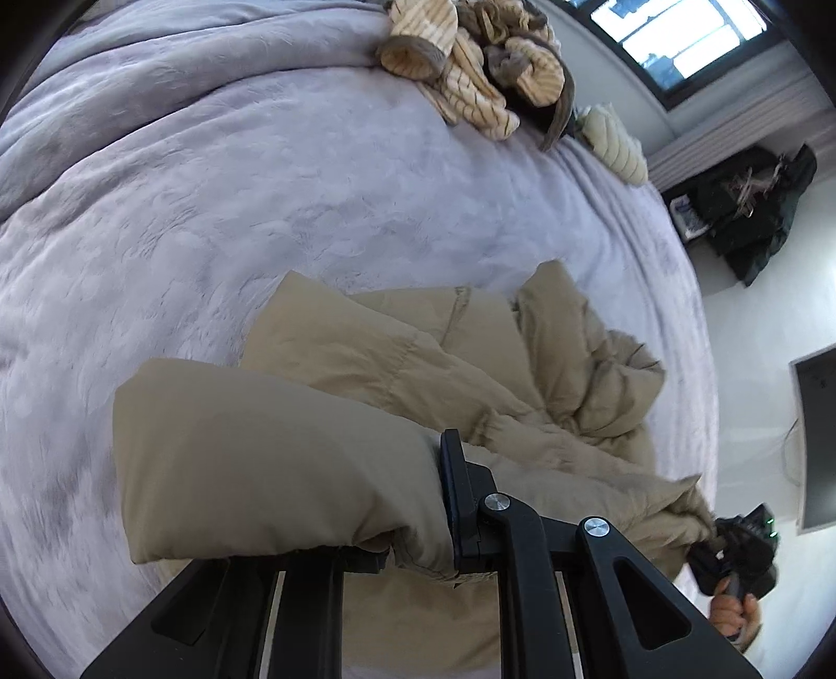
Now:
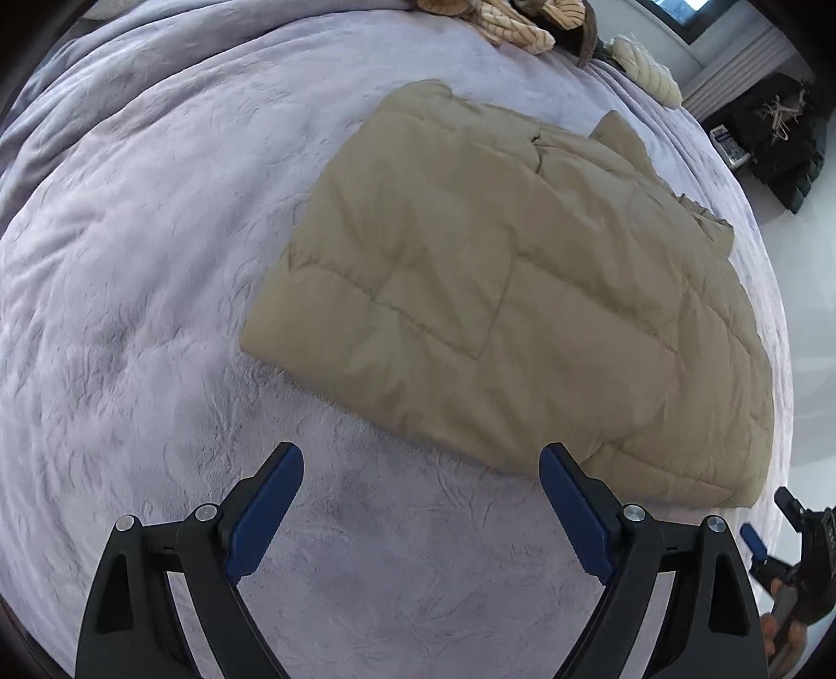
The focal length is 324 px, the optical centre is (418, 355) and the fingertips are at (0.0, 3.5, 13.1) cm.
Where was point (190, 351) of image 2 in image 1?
[121, 536]
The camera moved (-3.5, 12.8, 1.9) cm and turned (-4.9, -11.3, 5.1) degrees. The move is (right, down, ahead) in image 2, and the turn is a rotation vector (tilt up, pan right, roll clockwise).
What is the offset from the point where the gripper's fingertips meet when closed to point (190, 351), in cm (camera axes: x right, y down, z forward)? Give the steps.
Match in image 1: (121, 536)
Lens distortion: too large to triangulate
Depth ≈ 14.4 cm
Right of the camera ≈ -12.4 cm
Down from the camera ≈ -0.3 cm
Offset = (right, down, depth) − fingertips = (-12.4, -0.3, 14.4) − (0.0, 3.5, 13.1) = (-12.4, -3.8, 1.3) cm
Is that point where the fingertips would close? no
